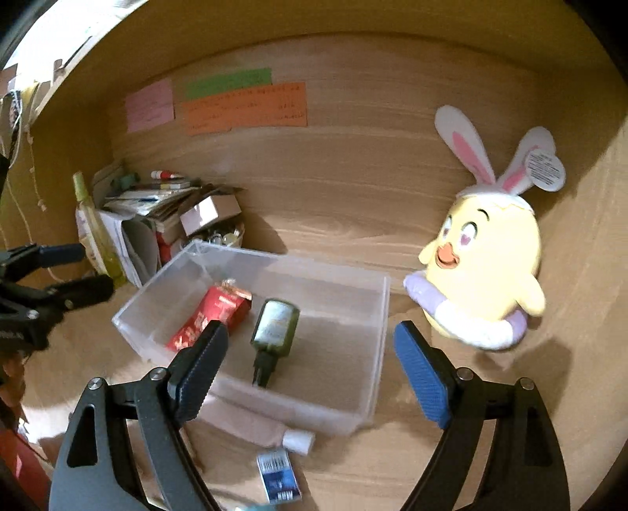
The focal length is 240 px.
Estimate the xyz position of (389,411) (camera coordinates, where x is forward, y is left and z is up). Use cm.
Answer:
(19.4, -7.8, -14.5)

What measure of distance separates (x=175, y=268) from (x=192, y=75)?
30.7 cm

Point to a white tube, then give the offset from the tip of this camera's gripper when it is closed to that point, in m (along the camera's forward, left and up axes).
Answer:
(275, 432), offset (0.040, 0.030, -0.110)

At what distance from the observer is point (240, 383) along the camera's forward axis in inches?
6.01

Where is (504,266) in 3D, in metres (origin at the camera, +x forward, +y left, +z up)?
(0.170, -0.179, -0.005)

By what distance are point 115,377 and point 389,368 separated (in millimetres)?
332

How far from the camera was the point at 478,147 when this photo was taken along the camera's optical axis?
0.207 metres

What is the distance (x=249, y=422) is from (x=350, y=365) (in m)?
0.120

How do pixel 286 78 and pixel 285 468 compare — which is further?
pixel 286 78

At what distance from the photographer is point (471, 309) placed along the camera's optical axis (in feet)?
0.622

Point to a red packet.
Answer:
(212, 315)

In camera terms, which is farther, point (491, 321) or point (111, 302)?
point (111, 302)

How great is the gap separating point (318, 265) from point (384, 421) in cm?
17.8

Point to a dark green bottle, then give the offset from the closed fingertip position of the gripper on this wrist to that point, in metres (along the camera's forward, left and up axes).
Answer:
[273,334], offset (0.092, 0.035, -0.033)

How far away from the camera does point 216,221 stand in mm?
341

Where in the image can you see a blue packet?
[279, 476]

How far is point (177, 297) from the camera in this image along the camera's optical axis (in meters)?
0.280

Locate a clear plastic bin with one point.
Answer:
[377, 354]

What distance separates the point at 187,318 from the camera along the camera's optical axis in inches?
11.43

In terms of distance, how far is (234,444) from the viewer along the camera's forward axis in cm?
16.7

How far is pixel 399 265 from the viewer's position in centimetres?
36.9

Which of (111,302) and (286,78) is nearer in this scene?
(286,78)
